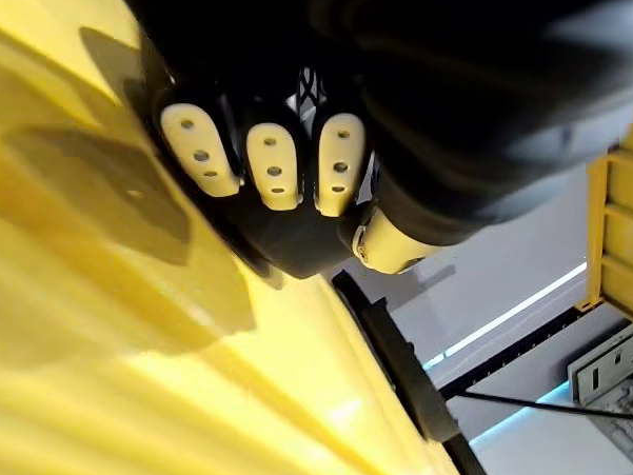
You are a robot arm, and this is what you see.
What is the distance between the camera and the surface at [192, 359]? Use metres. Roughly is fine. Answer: 0.07 meters
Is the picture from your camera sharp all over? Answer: No, parts of it look soft or blurred, such as the dark rounded part at the upper right.
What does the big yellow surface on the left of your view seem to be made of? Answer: It looks like glossy yellow plastic, though it could be another smooth, shiny material.
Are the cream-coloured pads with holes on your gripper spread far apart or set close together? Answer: Three of them sit close together in a row, with another one just to their right.
